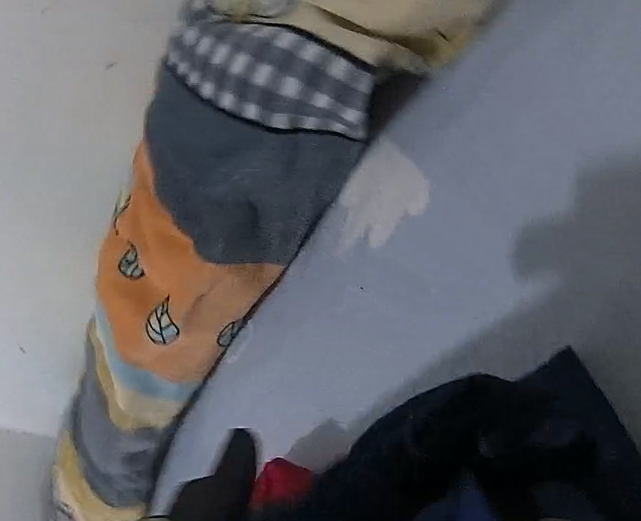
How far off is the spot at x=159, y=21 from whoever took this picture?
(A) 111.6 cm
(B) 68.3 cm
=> B
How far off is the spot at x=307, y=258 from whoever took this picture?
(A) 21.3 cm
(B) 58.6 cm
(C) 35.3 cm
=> C
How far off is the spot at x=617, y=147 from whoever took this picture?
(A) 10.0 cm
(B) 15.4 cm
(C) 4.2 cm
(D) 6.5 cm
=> B
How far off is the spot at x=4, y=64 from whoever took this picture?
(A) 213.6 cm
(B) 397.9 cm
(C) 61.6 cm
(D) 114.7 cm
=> C
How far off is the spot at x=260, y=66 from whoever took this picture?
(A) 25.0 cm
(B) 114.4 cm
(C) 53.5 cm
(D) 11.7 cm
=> A
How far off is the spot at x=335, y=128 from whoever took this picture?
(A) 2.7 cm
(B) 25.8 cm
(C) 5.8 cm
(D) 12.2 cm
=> B
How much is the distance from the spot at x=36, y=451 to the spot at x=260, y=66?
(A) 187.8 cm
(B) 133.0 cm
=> B
